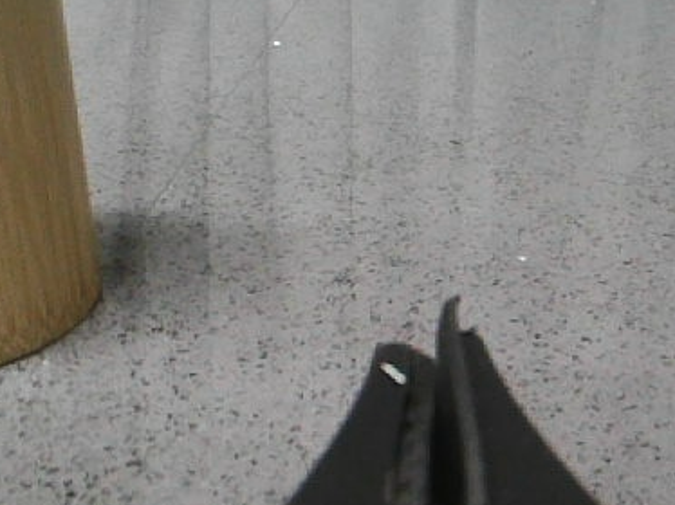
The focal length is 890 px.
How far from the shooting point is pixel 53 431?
25.4 centimetres

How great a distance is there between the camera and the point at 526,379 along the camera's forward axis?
0.862 feet

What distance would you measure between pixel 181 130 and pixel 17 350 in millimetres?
187

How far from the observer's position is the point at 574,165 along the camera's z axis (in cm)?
39.7

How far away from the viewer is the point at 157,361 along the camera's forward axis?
0.279 meters

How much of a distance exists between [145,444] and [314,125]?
233 mm

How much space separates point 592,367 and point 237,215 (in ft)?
0.521

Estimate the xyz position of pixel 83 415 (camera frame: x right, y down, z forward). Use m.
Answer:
(-0.069, 0.044, 0.260)

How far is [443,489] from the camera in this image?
9.8 cm

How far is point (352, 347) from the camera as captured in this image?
28.1 cm

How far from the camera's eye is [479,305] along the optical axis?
0.978ft

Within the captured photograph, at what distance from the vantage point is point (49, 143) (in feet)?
0.877

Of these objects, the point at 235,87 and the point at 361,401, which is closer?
the point at 361,401

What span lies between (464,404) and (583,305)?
0.213 meters

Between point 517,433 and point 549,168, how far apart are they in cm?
32.0

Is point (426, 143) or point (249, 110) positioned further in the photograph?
point (249, 110)

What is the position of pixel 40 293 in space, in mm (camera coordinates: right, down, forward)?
(-88, 11, 280)

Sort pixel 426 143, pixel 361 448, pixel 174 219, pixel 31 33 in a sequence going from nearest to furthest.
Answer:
pixel 361 448
pixel 31 33
pixel 174 219
pixel 426 143

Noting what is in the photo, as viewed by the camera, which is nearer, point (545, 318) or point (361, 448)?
point (361, 448)

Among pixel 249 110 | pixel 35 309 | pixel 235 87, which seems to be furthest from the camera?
pixel 235 87

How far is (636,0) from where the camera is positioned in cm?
66.1

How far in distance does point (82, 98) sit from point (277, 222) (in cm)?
19.1

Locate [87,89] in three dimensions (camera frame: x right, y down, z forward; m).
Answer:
(-0.138, -0.091, 0.502)
